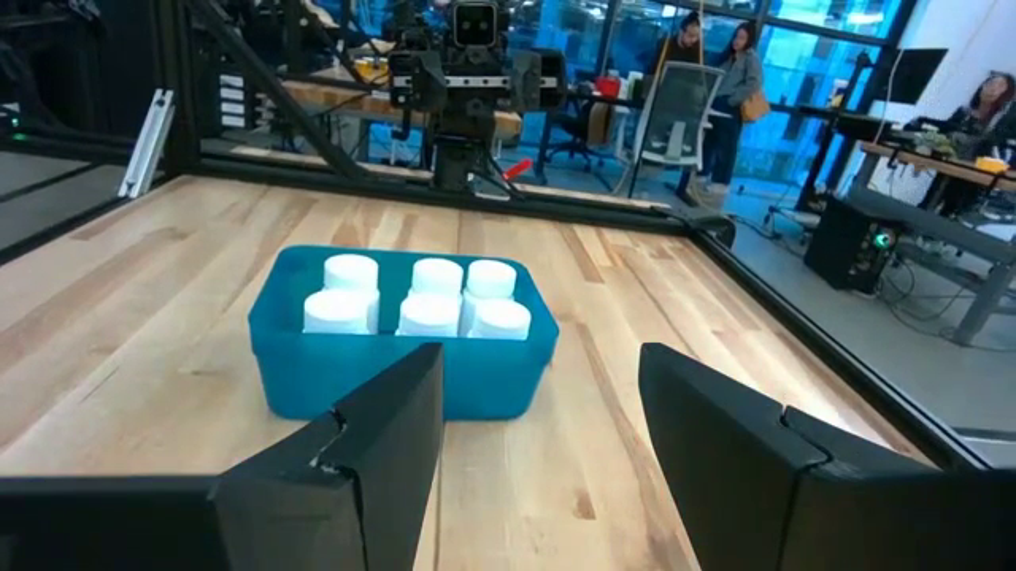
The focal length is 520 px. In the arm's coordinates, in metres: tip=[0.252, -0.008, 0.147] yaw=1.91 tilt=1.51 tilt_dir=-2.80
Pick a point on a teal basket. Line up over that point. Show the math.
Teal basket: at (315, 365)
Going straight down, the gripper lands: below the picture
Gap right in the picture ≈ -0.106 m
Gap up in the picture ≈ 0.150 m
Picture right, in the arm's axes = (cos(yaw), sin(yaw)) = (cos(1.91), sin(1.91)) = (-0.333, 0.943)
Picture up, in the arm's axes = (-sin(yaw), cos(yaw)) = (-0.943, -0.333)
Move = gap right * picture right + gap up * picture up = -0.106 * (-0.333, 0.943) + 0.150 * (-0.943, -0.333) = (-0.106, -0.150) m
Goal = tip + move = (0.252, -0.008) + (-0.106, -0.150) = (0.146, -0.158) m
Distance to move = sqrt((-0.106)^2 + (-0.150)^2) = 0.184 m
Lined up already (within 0.02 m)? 0.184 >= 0.02, so no
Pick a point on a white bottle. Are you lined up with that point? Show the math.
White bottle: at (492, 275)
Going straight down, the gripper lands: below the picture
Gap right in the picture ≈ -0.012 m
Gap up in the picture ≈ 0.255 m
Picture right, in the arm's axes = (cos(yaw), sin(yaw)) = (cos(1.91), sin(1.91)) = (-0.333, 0.943)
Picture up, in the arm's axes = (-sin(yaw), cos(yaw)) = (-0.943, -0.333)
Move = gap right * picture right + gap up * picture up = -0.012 * (-0.333, 0.943) + 0.255 * (-0.943, -0.333) = (-0.236, -0.096) m
Goal = tip + move = (0.252, -0.008) + (-0.236, -0.096) = (0.016, -0.104) m
Distance to move = sqrt((-0.236)^2 + (-0.096)^2) = 0.255 m
Lined up (within 0.02 m)? 0.255 >= 0.02, so no
